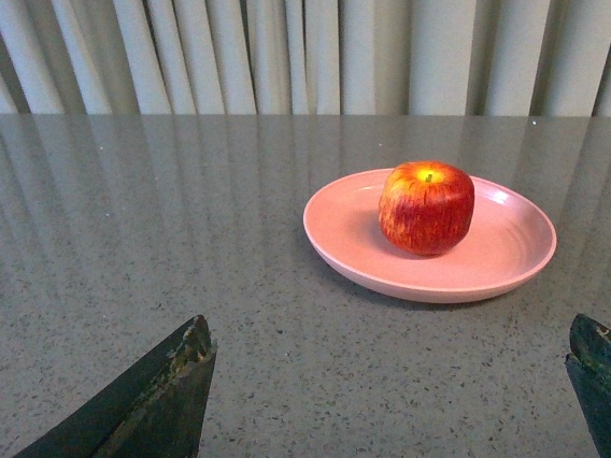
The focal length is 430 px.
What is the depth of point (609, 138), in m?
0.62
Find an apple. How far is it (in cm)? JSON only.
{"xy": [426, 203], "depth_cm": 29.4}
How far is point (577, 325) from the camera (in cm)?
9.5
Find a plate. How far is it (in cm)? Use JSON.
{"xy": [508, 245], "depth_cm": 34.3}
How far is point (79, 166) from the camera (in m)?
0.52
